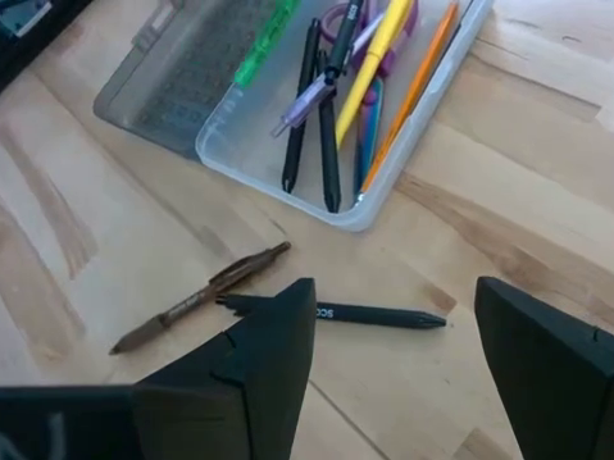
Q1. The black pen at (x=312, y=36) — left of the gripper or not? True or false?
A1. True

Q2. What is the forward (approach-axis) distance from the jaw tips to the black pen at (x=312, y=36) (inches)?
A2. Estimated 9.9 inches.

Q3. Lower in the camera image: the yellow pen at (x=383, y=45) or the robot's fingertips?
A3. The robot's fingertips are lower in the camera image.

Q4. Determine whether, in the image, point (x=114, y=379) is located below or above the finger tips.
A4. In the image, point (x=114, y=379) is below the finger tips.

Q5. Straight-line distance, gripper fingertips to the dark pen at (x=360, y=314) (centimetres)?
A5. It's 13.1 centimetres.

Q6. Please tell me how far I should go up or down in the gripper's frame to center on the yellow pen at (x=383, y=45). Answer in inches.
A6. Go 2.9 inches up.

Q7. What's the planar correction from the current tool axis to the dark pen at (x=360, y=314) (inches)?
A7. It's 0.5 inches left and 2.8 inches down in the gripper's frame.

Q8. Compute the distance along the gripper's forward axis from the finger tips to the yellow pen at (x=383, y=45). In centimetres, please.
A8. The yellow pen at (x=383, y=45) is 20.8 centimetres ahead.

